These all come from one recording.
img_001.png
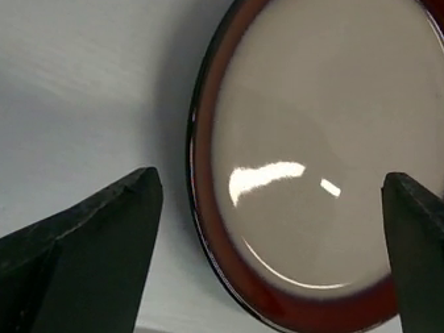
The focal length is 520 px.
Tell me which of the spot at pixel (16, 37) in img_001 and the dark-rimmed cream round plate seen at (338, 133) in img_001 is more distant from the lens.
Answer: The dark-rimmed cream round plate seen at (338, 133) in img_001
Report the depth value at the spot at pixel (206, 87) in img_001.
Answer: 204 mm
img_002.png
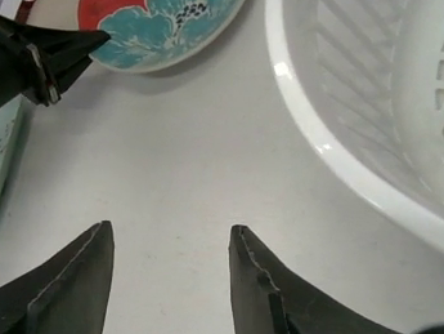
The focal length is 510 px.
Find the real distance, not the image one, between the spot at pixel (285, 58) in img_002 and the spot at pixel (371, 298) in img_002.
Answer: 186 mm
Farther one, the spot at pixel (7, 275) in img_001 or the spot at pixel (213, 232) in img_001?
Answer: The spot at pixel (213, 232) in img_001
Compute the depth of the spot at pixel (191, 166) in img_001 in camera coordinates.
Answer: 206 mm
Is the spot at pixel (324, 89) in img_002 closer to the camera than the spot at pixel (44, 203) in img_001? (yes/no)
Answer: No
